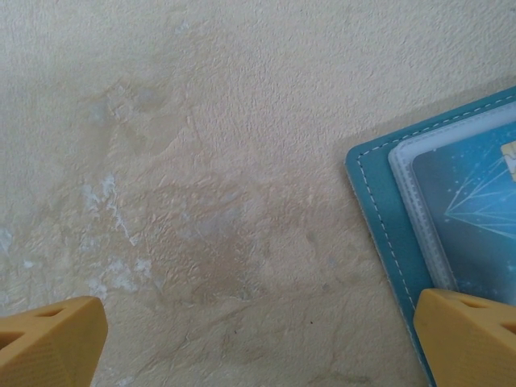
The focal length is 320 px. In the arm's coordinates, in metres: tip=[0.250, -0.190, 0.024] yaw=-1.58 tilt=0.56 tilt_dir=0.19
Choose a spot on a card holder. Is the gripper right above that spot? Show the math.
Card holder: pixel (379, 210)
Going straight down, the gripper lands at: (261, 297)
Offset right in the picture ≈ 0.038 m
Offset up in the picture ≈ 0.028 m
Picture right, in the arm's axes = (cos(yaw), sin(yaw)) = (cos(-1.58), sin(-1.58)) = (-0.009, -1.000)
Picture up, in the arm's axes = (-sin(yaw), cos(yaw)) = (1.000, -0.009)
Move = offset right × picture right + offset up × picture up = 0.038 × (-0.009, -1.000) + 0.028 × (1.000, -0.009) = (0.028, -0.038) m
Goal = tip + move = (0.250, -0.190) + (0.028, -0.038) = (0.278, -0.228) m
Length of the move = √(0.028² + (-0.038)²) = 0.047 m
Lined up (within 0.02 m)? 0.047 ≥ 0.02, so no
